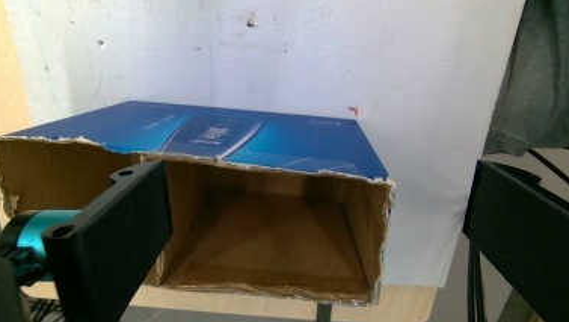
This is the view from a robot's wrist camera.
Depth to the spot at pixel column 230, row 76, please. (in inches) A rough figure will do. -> 13
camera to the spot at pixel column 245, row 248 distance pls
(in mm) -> 273
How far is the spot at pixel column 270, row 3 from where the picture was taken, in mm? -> 314
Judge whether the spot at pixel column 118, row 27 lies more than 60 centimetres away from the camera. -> no
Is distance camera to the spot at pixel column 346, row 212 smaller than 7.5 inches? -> no
